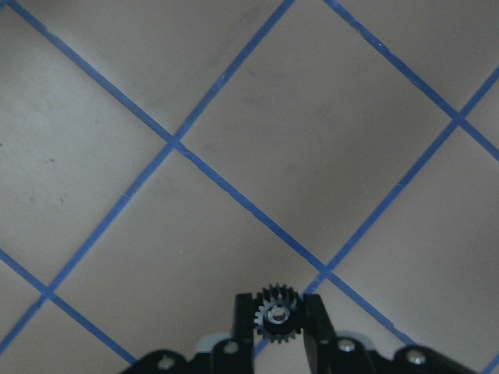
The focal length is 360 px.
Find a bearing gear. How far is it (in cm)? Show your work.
Position in the image: (277, 303)
Edge pixels: (255, 312), (298, 313)
Apparent size = √((298 − 255)² + (313 − 312)²) = 43 px
Physical size ≈ 1.7 cm
Distance = focal length × physical size ÷ apparent size = 360 × 1.7 ÷ 43 = 14.2 cm
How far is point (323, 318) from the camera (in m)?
0.133
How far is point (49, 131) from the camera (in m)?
0.424
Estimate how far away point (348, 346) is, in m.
0.113
